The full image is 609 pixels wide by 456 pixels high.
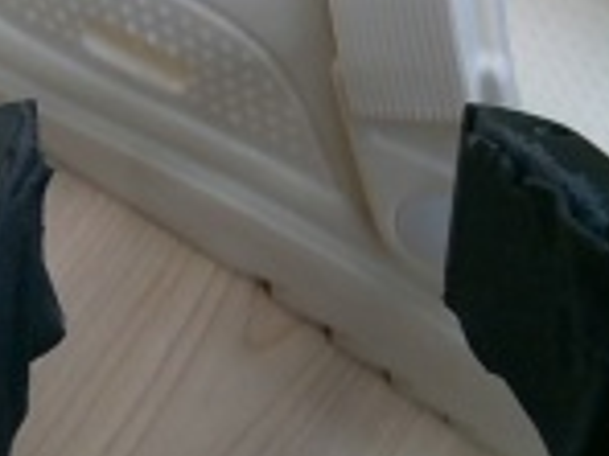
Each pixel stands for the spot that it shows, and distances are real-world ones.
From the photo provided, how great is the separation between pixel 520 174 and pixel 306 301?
8.7cm

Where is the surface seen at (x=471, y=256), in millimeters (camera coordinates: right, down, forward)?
(17, 3, 99)

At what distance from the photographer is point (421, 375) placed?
0.178m

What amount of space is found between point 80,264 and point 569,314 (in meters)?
0.104

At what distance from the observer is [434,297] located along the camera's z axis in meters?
0.153

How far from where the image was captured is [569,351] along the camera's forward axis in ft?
0.275

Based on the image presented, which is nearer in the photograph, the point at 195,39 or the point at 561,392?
the point at 561,392

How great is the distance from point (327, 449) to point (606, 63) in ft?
0.327

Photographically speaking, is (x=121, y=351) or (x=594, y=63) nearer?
(x=121, y=351)

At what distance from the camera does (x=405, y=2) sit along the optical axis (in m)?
0.110

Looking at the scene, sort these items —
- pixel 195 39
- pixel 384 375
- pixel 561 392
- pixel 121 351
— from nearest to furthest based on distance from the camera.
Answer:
pixel 561 392, pixel 195 39, pixel 121 351, pixel 384 375

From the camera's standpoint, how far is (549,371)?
0.087 metres

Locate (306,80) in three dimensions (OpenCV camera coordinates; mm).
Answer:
(0, -22, 130)

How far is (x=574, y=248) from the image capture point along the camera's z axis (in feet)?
0.270

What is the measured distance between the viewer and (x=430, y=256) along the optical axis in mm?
131

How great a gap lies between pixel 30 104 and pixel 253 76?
3.7 centimetres

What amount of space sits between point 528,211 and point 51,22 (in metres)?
0.082

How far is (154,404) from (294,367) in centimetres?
3.0

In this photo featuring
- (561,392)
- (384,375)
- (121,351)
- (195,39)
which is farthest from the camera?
(384,375)

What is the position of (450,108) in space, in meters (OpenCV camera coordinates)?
(0.016, -0.014, 0.103)

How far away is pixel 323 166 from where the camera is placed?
14.1 centimetres

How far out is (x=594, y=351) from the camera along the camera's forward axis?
0.263ft

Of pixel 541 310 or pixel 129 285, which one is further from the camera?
pixel 129 285
